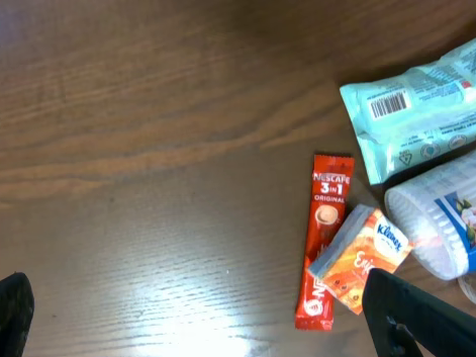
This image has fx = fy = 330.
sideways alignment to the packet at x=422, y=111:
right 18 centimetres
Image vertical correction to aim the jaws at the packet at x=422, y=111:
up
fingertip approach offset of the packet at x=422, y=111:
18 centimetres
